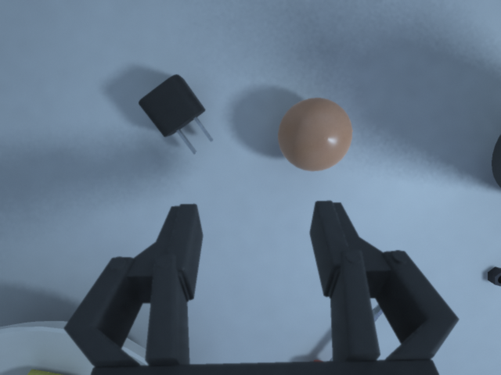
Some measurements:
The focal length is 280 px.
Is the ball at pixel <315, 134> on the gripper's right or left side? The answer is right.
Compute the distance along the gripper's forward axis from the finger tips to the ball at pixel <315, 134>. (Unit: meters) Roughly 0.05 m.
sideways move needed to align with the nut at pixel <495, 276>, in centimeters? About 19 cm to the right, I think.
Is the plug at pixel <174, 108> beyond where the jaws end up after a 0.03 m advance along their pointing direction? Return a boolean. true
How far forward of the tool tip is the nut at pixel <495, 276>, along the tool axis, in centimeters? About 4 cm.
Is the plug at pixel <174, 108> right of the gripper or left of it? Left, that's it.
